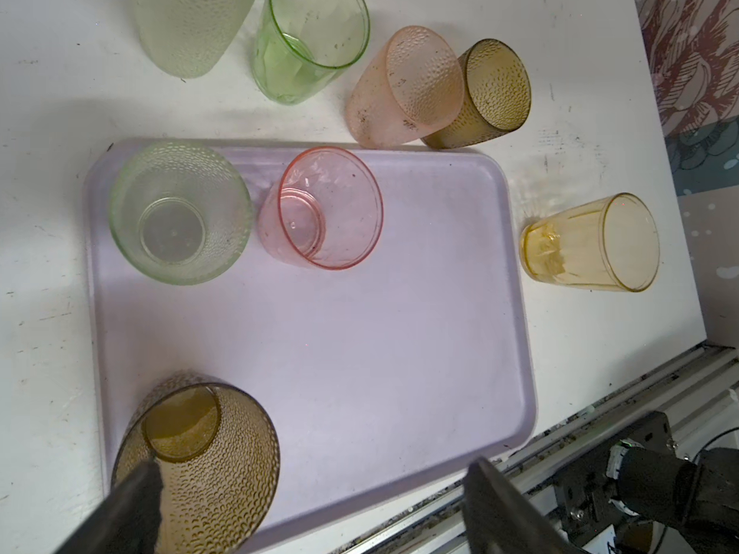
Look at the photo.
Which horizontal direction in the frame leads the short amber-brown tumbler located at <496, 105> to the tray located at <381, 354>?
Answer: left
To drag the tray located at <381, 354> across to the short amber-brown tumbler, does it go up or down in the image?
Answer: up
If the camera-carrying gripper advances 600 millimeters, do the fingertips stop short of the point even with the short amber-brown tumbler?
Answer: No
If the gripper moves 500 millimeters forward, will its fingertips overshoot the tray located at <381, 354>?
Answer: Yes
